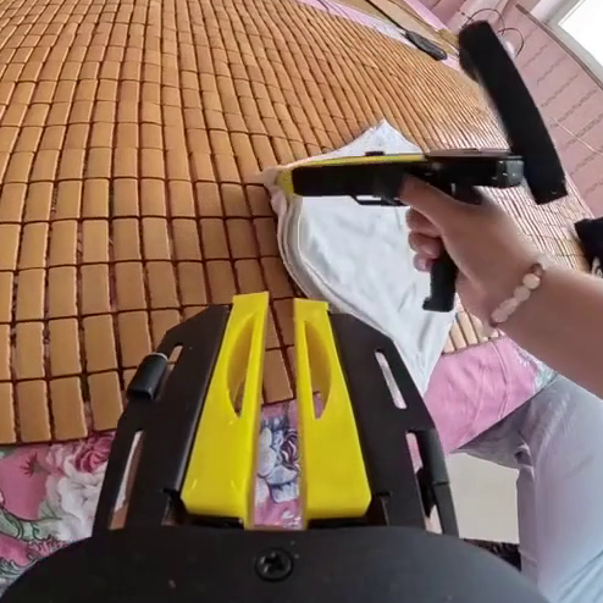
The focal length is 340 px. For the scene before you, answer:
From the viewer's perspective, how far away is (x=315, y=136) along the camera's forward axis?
0.400 metres

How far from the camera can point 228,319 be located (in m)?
0.108

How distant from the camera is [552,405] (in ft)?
1.468

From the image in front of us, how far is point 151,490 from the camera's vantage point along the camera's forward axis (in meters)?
0.060

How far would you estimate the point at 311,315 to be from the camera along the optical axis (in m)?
0.114

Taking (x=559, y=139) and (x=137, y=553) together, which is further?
(x=559, y=139)

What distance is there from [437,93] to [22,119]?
0.812m

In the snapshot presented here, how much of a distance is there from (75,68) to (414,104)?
580mm

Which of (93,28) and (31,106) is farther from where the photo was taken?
(93,28)

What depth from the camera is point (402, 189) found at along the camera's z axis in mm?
215

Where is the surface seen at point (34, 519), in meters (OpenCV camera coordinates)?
(-0.158, 0.132, 0.143)

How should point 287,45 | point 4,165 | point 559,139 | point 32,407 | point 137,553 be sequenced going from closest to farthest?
point 137,553 < point 32,407 < point 4,165 < point 287,45 < point 559,139

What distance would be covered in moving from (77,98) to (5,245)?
186 mm

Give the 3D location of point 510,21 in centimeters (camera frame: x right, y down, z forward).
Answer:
(124.1, -161.5, 138.0)

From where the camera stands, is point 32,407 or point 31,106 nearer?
point 32,407

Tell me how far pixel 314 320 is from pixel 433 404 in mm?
246

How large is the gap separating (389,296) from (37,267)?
302 mm

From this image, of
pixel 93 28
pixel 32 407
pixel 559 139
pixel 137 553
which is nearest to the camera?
pixel 137 553

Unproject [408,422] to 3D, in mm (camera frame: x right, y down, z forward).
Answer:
(26, 29, 78)

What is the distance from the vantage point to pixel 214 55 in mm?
393

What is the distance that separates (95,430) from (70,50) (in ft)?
1.406

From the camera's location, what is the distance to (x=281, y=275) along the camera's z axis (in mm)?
287

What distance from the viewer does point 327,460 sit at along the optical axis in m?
0.069
